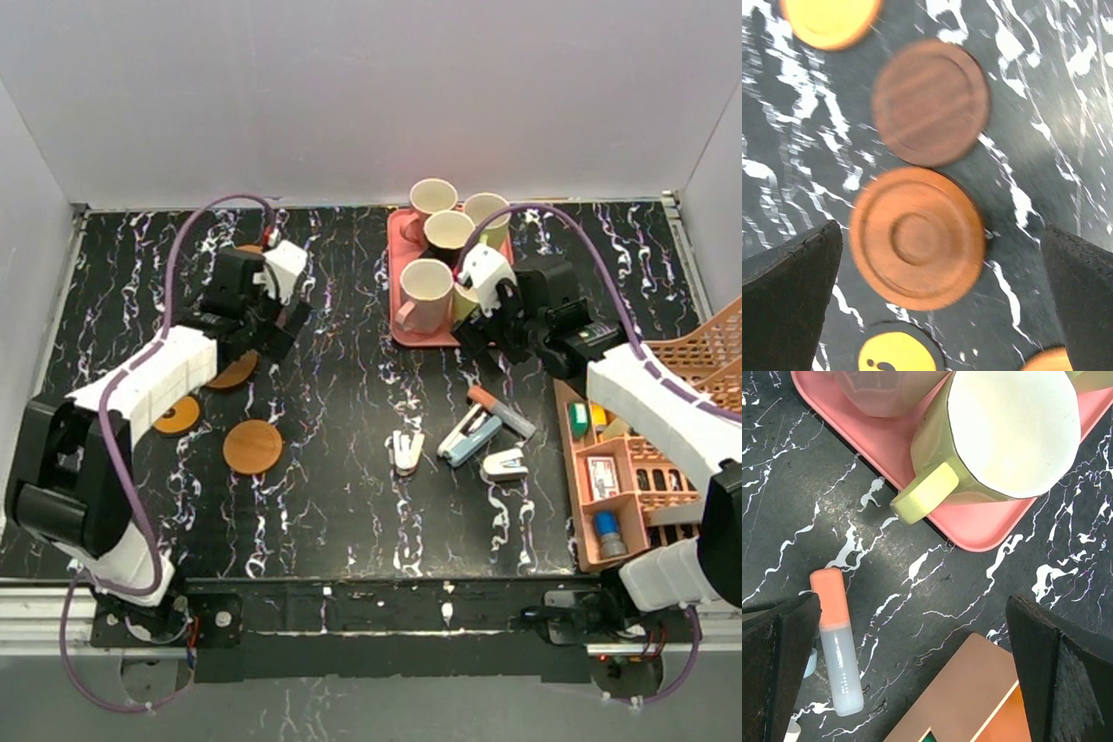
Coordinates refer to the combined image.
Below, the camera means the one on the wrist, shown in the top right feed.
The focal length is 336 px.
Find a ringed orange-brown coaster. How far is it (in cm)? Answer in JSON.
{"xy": [918, 236], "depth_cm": 25.3}
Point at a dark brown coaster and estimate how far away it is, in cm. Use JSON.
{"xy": [931, 102], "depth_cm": 24.3}
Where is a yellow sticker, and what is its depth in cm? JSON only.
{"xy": [899, 351], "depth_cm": 27.5}
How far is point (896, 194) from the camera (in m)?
0.256
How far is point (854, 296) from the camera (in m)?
0.286
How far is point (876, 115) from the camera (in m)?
0.259
